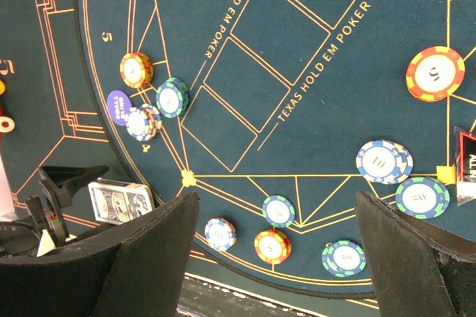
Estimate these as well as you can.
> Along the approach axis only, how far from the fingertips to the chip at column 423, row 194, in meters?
Around 0.07 m forward.
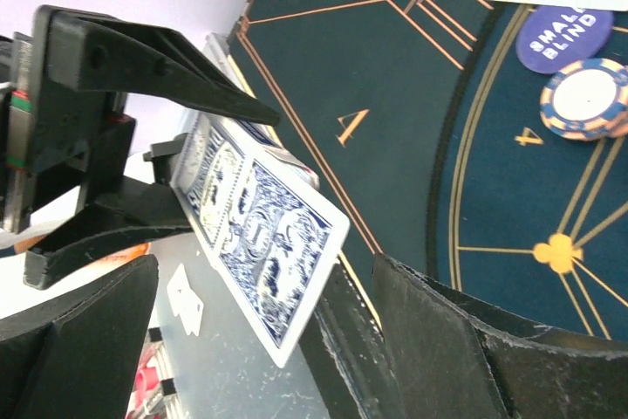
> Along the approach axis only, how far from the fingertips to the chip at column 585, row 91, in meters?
Around 0.11 m forward.
